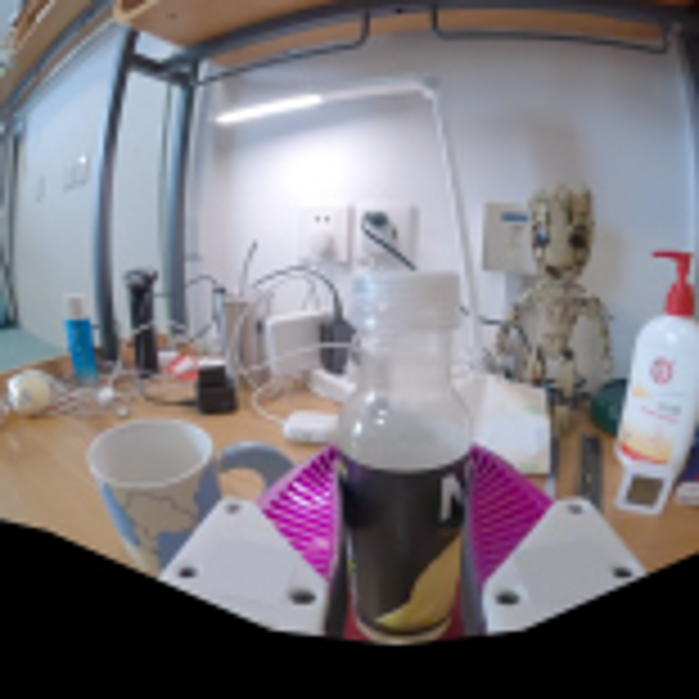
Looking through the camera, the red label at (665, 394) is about 240 millimeters away.
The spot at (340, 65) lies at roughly 498 millimeters from the camera.
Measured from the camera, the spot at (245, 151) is 599 millimeters away.
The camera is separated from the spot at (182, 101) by 586 millimeters.
